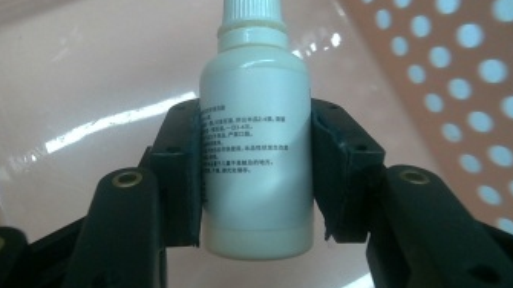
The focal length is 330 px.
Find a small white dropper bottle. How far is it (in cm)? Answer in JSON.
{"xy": [256, 157], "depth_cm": 9.3}
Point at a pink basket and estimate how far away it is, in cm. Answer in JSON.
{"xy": [478, 63], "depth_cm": 12.0}
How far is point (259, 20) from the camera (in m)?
0.104
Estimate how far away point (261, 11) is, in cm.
10.5
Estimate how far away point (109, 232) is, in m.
0.061
